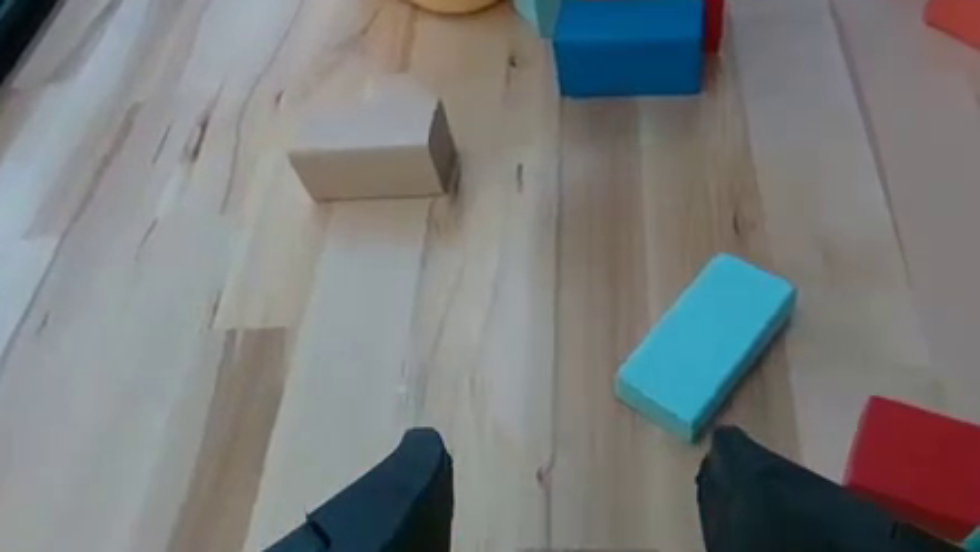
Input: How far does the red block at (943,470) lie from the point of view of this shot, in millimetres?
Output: 193 millimetres
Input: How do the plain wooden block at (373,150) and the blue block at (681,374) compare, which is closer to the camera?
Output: The blue block
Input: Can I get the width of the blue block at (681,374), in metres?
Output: 0.030 metres
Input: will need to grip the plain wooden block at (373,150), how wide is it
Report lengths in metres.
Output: 0.041 metres
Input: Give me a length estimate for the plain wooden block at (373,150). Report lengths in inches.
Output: 2.5 inches
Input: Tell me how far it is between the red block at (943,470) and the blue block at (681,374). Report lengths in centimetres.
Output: 7.4 centimetres
